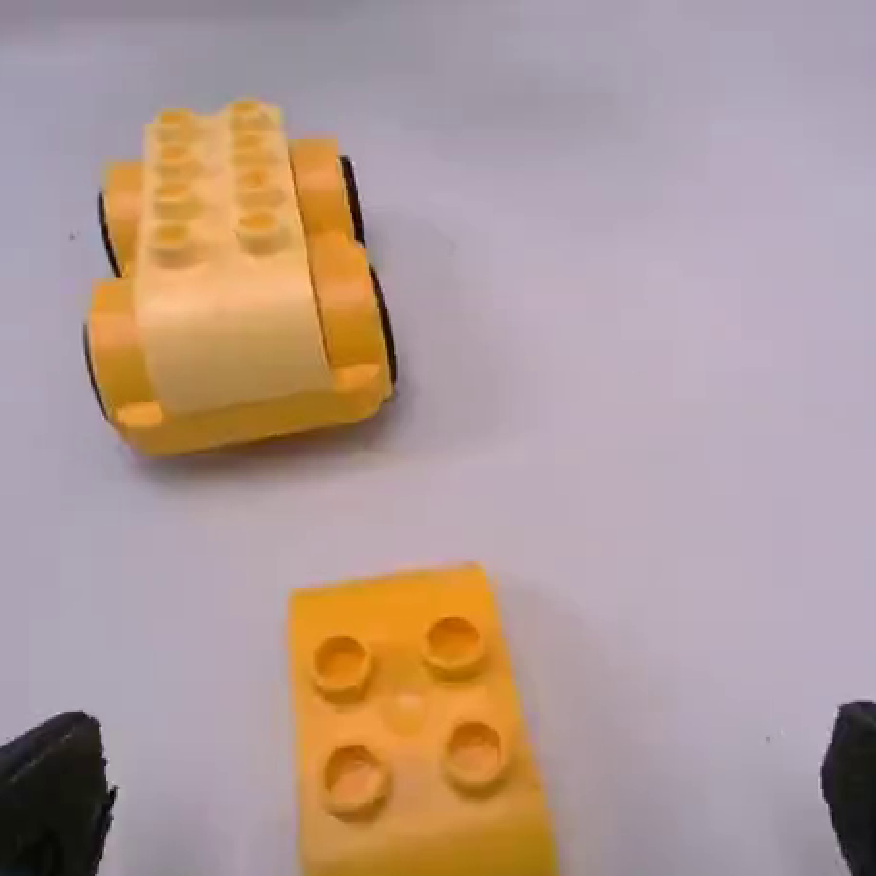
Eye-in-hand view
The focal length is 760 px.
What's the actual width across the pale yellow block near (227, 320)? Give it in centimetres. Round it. About 3 cm across.
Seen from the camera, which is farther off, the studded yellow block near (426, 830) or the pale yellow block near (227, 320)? The pale yellow block, by depth.
